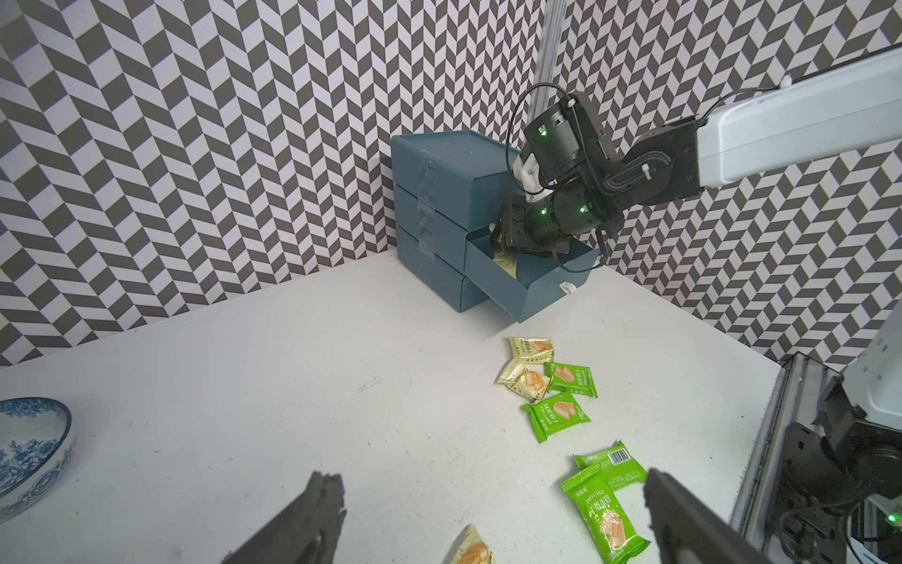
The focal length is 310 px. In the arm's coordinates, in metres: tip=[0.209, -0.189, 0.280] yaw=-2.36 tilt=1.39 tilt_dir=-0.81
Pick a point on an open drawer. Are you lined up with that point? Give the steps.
Open drawer: pixel (531, 287)
Going straight down, the gripper lands: below the image
Offset right in the image ≈ 0.102 m
Offset up in the image ≈ 0.317 m
Image right, in the arm's axes = (cos(yaw), sin(yaw)) = (cos(-2.36), sin(-2.36)) = (-0.710, -0.704)
Image up, in the arm's axes = (-sin(yaw), cos(yaw)) = (0.704, -0.710)
Move = offset right · image right + offset up · image up = 0.102 · (-0.710, -0.704) + 0.317 · (0.704, -0.710) = (0.151, -0.297) m
New position = tip + move = (0.209, -0.189) + (0.151, -0.297) = (0.360, -0.486) m
Distance to move = √(0.151² + (-0.297)²) = 0.333 m
Lined up (within 0.02 m)? 0.333 ≥ 0.02, so no
